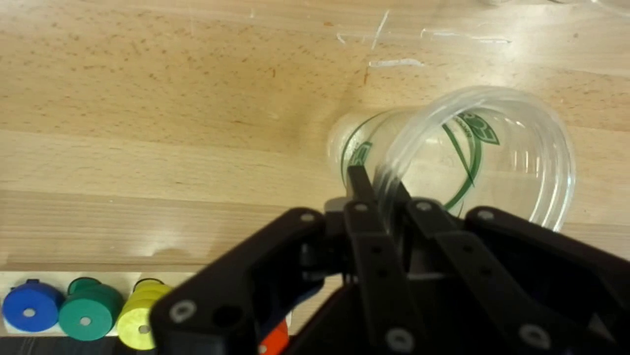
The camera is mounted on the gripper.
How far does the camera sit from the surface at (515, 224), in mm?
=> 116 mm
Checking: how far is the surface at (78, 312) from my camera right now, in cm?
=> 26.1 cm
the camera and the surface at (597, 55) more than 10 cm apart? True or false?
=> true
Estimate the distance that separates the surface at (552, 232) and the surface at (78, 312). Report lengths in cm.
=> 29.7 cm
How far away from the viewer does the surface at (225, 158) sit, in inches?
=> 10.4 in
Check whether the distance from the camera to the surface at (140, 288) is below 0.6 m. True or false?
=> true
